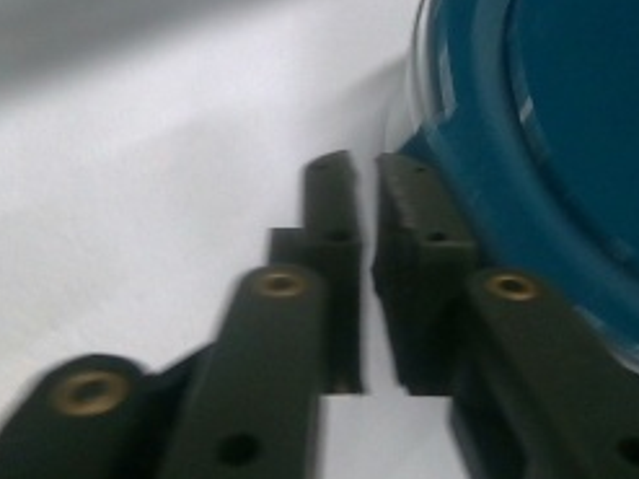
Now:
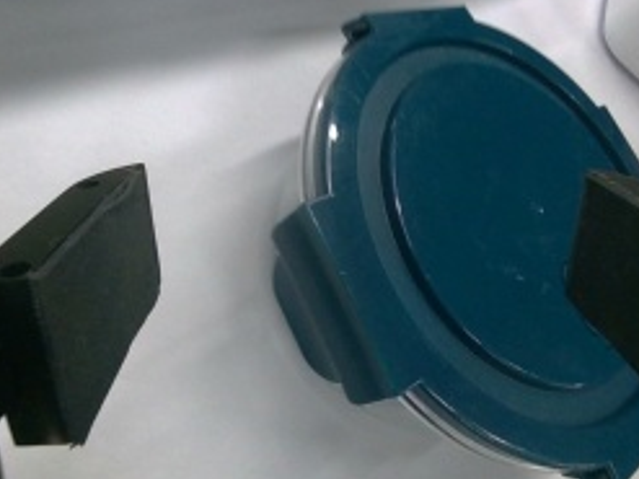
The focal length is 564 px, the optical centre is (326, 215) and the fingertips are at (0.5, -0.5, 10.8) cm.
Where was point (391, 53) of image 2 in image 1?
out of view
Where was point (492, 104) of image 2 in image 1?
out of view
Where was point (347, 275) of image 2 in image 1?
[479, 198]
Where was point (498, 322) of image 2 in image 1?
out of view
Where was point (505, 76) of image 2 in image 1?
out of view
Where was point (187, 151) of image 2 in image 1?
[283, 91]
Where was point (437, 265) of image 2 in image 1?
[579, 177]
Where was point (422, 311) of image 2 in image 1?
[566, 229]
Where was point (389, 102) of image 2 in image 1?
[503, 3]
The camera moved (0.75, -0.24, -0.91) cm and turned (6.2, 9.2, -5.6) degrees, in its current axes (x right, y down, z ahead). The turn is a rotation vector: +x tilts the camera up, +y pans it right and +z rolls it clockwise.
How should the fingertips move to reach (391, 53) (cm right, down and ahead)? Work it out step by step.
In image 1: out of view, so can't triangulate
Estimated depth ~ 17.2 cm
Right of the camera = (x - centre x) * depth / focal length = (391 - 326) * 17.2 / 564 = 2.0 cm
Down from the camera = (y - centre y) * depth / focal length = (53 - 215) * 17.2 / 564 = -4.9 cm
From the fingertips = (right, down, depth) - fingertips = (2.0, -4.9, 17.2) - (0.5, -0.5, 10.8) = (1.5, -4.4, 6.4) cm
Between the fingers? no
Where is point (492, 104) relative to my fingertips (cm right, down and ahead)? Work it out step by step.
In image 1: out of view, so can't triangulate
Estimated depth ~ 18.5 cm
Right of the camera = (x - centre x) * depth / focal length = (492 - 326) * 18.5 / 564 = 5.4 cm
Down from the camera = (y - centre y) * depth / focal length = (104 - 215) * 18.5 / 564 = -3.6 cm
From the fingertips = (right, down, depth) - fingertips = (5.4, -3.6, 18.5) - (0.5, -0.5, 10.8) = (4.9, -3.1, 7.7) cm
Between the fingers? no
